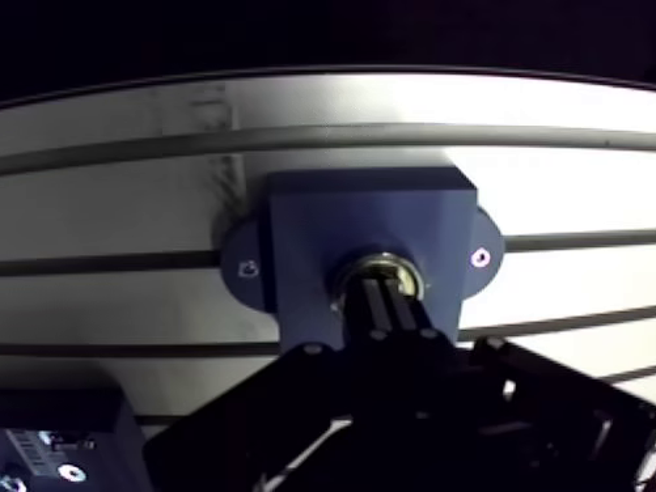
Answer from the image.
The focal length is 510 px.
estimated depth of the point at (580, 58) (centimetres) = 18.0
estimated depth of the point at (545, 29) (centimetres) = 17.4
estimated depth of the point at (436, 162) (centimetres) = 19.4
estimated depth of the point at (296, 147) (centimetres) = 18.9
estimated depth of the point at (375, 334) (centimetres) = 13.7
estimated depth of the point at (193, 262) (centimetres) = 21.0
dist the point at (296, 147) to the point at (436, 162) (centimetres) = 5.5
